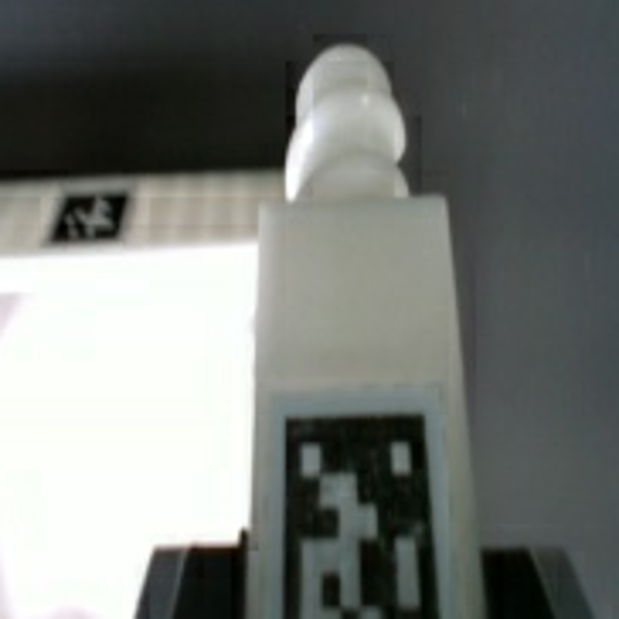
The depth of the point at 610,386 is 236 mm.
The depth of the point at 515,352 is 224 mm.
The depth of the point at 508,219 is 204 mm.
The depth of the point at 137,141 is 181 mm.
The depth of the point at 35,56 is 170 mm.
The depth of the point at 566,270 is 214 mm.
